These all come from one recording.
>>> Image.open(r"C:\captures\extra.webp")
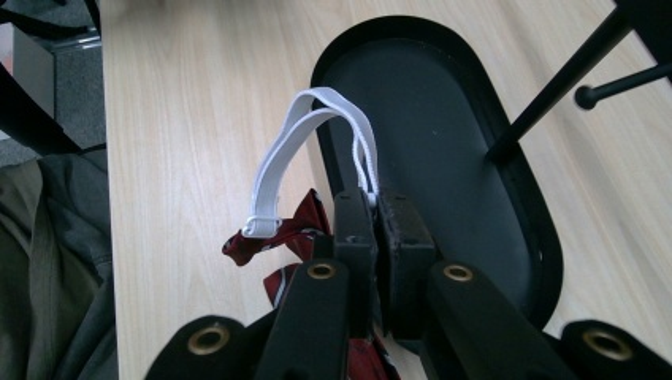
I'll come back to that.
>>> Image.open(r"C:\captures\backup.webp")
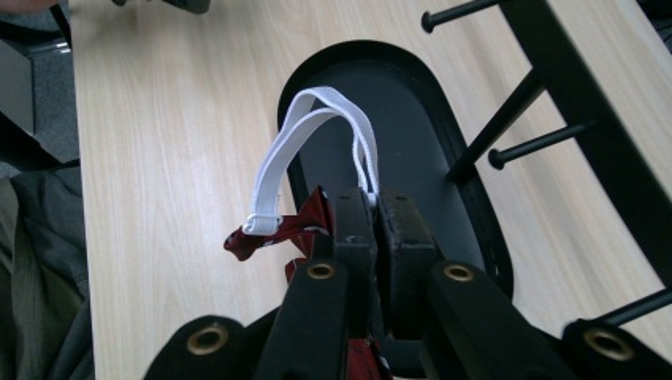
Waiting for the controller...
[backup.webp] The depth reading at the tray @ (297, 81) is three hundred forty-one millimetres.
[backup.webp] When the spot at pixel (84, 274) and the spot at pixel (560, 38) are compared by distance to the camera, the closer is the spot at pixel (560, 38).
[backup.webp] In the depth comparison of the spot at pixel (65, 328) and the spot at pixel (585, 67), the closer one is the spot at pixel (585, 67).
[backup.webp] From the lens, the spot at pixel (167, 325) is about two hundred ninety-three millimetres away.
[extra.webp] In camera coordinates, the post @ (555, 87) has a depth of one hundred ninety-seven millimetres.
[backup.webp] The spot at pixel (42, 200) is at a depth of four hundred nineteen millimetres.
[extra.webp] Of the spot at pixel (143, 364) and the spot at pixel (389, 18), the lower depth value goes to the spot at pixel (143, 364).
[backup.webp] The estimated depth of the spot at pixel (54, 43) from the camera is one thousand one hundred eighty-six millimetres.
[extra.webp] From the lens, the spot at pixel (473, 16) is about three hundred fifty-one millimetres away.
